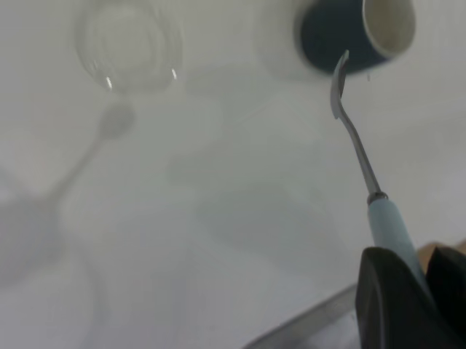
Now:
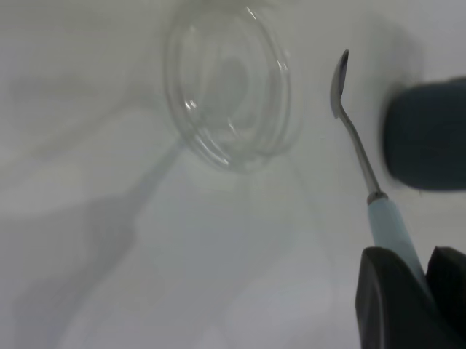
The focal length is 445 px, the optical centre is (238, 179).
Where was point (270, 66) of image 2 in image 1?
[159, 26]
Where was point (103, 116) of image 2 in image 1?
[46, 90]
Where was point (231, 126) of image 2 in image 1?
[136, 73]
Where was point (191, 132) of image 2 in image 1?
[107, 84]
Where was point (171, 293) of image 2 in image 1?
[119, 176]
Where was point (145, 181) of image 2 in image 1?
[83, 118]
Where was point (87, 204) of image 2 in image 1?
[50, 136]
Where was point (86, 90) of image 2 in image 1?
[33, 79]
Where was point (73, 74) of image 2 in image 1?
[24, 73]
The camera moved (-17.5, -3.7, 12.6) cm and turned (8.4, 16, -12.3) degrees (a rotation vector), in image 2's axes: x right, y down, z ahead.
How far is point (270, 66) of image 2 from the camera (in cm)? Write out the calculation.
Same point in image 1: (159, 26)
Lens distortion: small
Corrected for the turn = (159, 26) rotated by (-8.4, -16, 12.3) degrees = (58, 59)
Parallax in x = 58 - 270 = -212 px
Pixels from centre = 58 - 238 = -180 px
Depth = (focal length * move right - pixels from centre * move ahead) / parallax = (445 * (-17.5) - (-180) * 12.6) / (-212) = (-7787.5 - (-2268)) / (-212) = -5519.5 / (-212) = 26.0 cm
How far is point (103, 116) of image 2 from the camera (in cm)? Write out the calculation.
Same point in image 1: (46, 90)
Lens distortion: small
Corrected for the turn = (46, 90) rotated by (-8.4, -16, 12.3) degrees = (-95, 88)
Parallax in x = -95 - 103 = -198 px
Pixels from centre = -95 - 238 = -333 px
Depth = (focal length * move right - pixels from centre * move ahead) / parallax = (445 * (-17.5) - (-333) * 12.6) / (-198) = (-7787.5 - (-4195.8)) / (-198) = -3591.7 / (-198) = 18.1 cm
